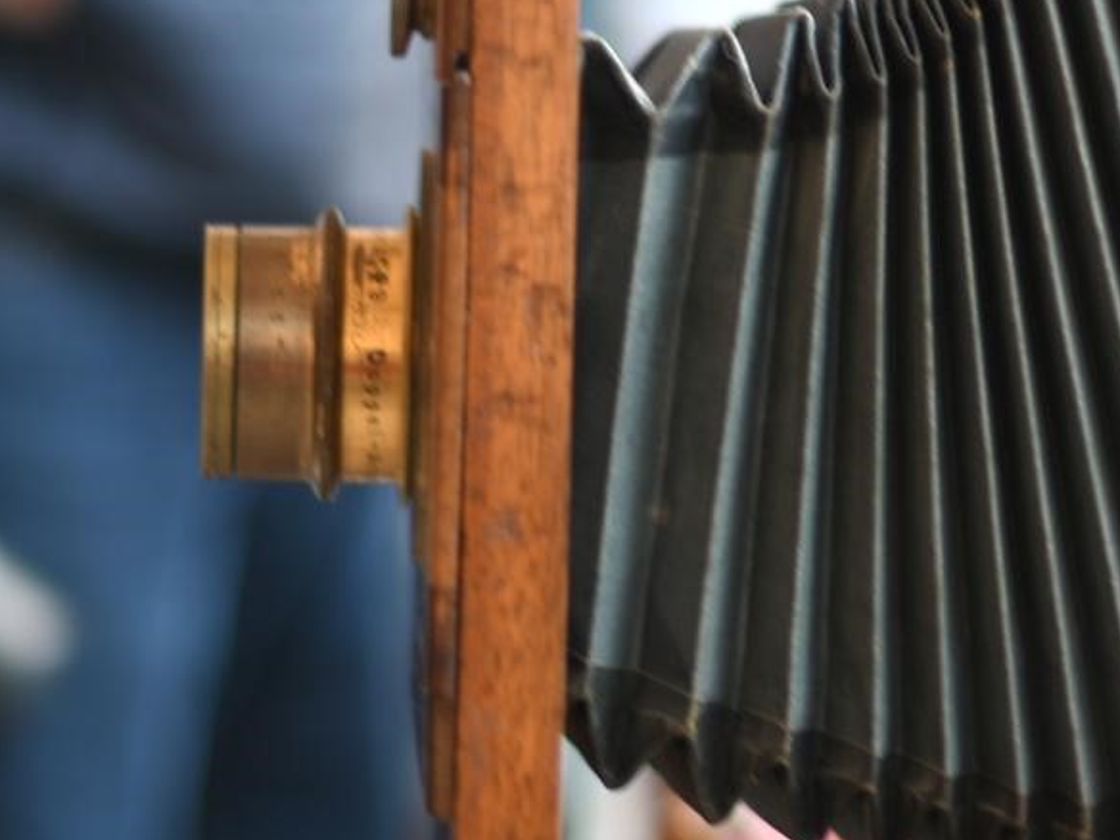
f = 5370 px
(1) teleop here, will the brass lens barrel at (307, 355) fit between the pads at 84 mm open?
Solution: Yes
